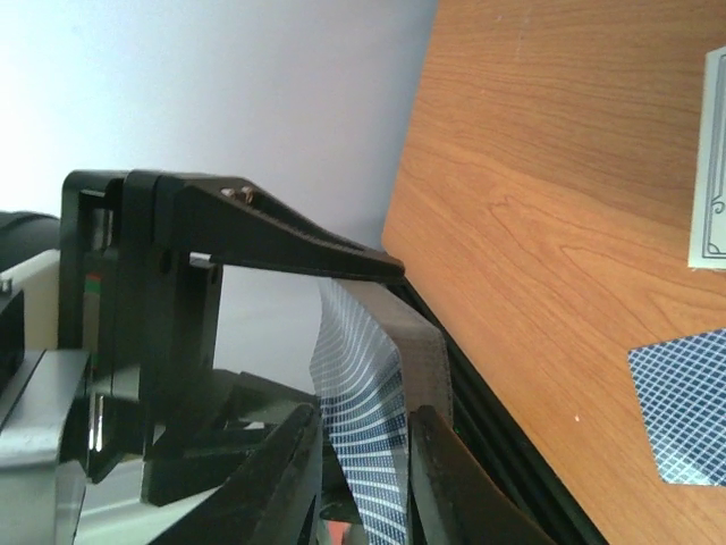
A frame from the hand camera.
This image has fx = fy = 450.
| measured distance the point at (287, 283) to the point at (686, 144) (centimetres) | 48 |
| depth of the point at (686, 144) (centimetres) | 20 |
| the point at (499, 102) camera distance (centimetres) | 34 |
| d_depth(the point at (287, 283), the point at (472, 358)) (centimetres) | 25 |
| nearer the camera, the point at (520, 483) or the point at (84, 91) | point at (520, 483) |
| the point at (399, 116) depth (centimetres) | 54 |
